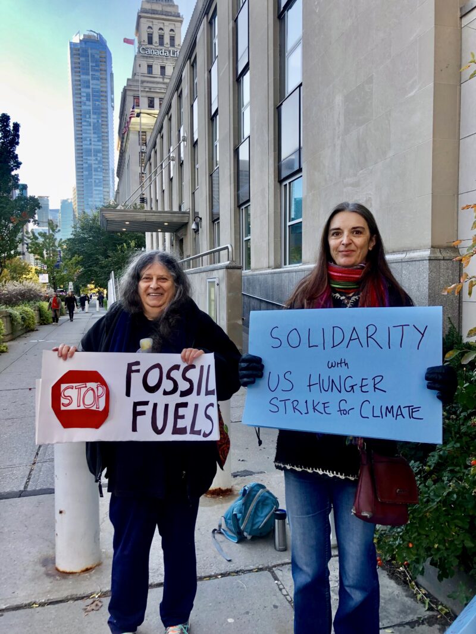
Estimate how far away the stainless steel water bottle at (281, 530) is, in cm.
322.3
